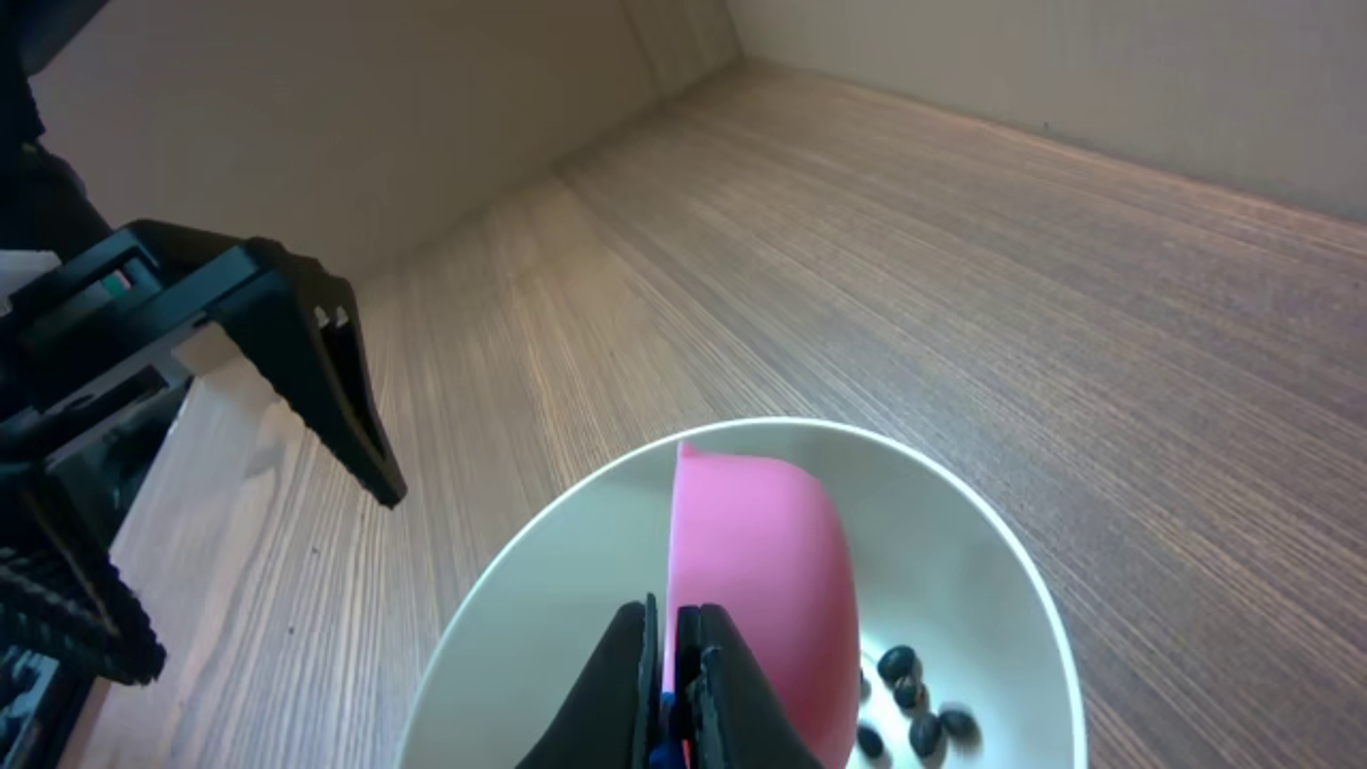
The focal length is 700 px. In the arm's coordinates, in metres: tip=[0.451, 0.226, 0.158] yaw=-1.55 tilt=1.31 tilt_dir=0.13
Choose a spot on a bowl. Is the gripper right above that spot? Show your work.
Bowl: at (951, 590)
Going straight down, the gripper lands: below the picture
Error right in the picture: about 0.040 m
Error up in the picture: about 0.058 m
Picture right, in the arm's axes = (cos(yaw), sin(yaw)) = (cos(-1.55), sin(-1.55)) = (0.021, -1.000)
Picture up, in the arm's axes = (-sin(yaw), cos(yaw)) = (1.000, 0.021)
Move = error right * picture right + error up * picture up = 0.040 * (0.021, -1.000) + 0.058 * (1.000, 0.021) = (0.059, -0.039) m
Target = tip + move = (0.451, 0.226) + (0.059, -0.039) = (0.510, 0.187) m
Length of the move = sqrt(0.059^2 + (-0.039)^2) = 0.071 m
Lined up (within 0.02 m)? 0.071 >= 0.02, so no
